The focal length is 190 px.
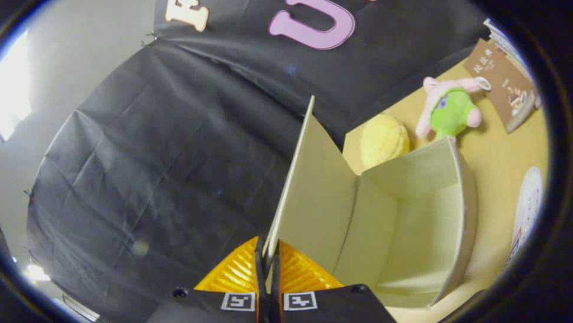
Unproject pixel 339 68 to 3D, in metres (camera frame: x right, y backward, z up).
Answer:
(0.241, -0.746, 0.468)

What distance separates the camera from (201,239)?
2.242 feet

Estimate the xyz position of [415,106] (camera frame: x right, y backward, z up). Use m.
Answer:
(0.456, -0.545, 0.216)

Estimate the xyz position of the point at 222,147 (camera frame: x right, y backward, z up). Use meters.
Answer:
(-0.286, -0.839, 0.071)

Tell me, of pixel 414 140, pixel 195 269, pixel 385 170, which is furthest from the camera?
pixel 195 269

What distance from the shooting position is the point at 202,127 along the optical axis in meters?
0.828

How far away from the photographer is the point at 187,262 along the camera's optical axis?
62.5 centimetres

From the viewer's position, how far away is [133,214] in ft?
1.936

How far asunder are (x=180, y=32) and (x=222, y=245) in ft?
4.470

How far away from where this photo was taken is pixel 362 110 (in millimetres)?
889

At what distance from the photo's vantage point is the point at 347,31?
22.41 inches

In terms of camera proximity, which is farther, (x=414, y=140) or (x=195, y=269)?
(x=195, y=269)

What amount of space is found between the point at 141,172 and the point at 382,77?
3.694ft

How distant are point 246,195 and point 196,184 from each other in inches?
8.71

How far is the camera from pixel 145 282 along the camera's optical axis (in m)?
0.502

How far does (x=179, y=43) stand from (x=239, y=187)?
1093mm

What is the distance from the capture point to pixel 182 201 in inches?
27.53

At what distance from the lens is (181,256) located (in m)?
0.625

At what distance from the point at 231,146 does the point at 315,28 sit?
0.703 m

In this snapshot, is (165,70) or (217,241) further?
(165,70)

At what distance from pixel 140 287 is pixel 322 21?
58.63 inches

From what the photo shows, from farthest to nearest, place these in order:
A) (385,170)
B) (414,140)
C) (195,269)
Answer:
(195,269) > (414,140) > (385,170)
